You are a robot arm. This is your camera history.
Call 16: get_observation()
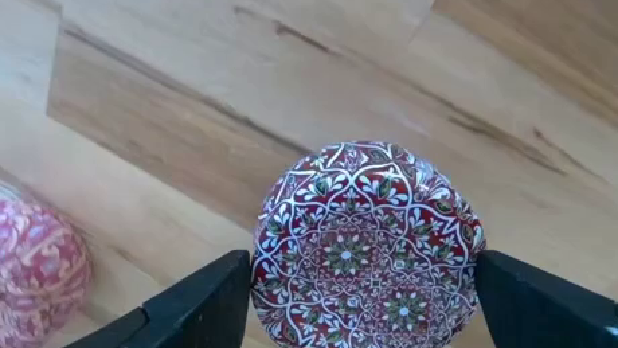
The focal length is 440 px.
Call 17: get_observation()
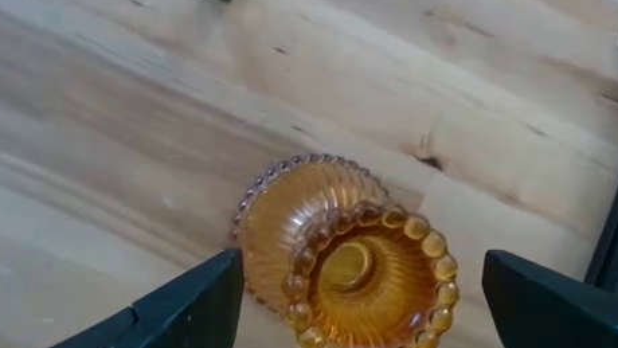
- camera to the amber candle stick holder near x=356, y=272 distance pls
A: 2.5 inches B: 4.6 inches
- B
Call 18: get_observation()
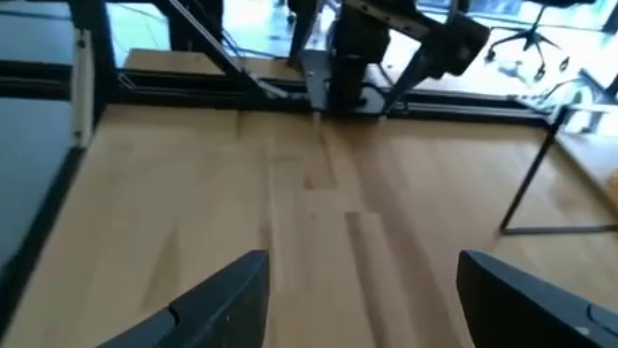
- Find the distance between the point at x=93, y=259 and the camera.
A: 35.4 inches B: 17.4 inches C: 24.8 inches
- B
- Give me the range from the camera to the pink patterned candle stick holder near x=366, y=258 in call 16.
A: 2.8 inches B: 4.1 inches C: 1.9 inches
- B
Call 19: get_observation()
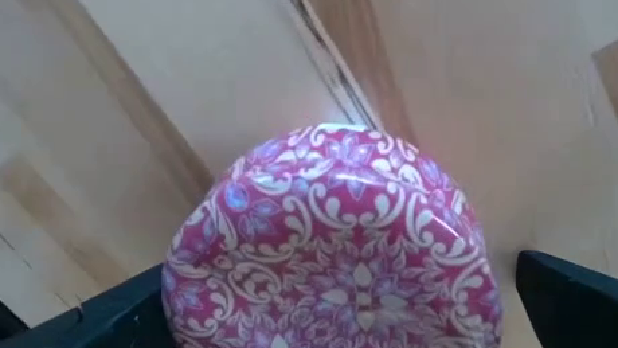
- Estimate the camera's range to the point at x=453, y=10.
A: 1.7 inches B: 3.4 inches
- B
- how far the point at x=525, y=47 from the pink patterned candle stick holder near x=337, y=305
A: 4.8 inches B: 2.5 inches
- B
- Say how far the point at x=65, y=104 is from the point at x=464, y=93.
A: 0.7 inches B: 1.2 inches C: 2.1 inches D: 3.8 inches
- D
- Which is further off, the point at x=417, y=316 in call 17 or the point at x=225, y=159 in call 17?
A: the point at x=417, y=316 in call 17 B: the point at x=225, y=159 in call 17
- B
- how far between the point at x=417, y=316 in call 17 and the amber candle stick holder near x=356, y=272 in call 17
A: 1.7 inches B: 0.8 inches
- B
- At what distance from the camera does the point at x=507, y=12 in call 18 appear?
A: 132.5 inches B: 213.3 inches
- A
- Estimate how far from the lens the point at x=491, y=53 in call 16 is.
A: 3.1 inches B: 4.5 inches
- B
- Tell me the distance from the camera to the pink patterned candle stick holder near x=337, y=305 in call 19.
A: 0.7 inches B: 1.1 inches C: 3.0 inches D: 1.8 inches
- C
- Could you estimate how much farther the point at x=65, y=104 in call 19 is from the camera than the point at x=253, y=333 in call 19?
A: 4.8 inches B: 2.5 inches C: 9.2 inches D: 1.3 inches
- D
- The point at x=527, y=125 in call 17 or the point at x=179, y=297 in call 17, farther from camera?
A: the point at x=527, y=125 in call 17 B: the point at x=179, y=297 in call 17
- A
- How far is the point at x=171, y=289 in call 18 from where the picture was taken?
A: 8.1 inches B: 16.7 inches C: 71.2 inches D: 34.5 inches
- B
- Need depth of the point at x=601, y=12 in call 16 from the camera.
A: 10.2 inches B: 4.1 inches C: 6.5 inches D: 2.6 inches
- B
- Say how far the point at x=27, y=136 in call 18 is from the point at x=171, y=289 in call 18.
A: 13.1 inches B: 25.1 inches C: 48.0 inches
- A
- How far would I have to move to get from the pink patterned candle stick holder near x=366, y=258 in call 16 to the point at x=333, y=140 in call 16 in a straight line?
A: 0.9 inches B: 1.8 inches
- B
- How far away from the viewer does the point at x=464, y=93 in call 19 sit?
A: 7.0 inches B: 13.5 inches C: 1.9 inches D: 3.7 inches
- D
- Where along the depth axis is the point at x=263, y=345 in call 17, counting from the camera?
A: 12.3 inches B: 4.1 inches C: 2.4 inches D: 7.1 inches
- D
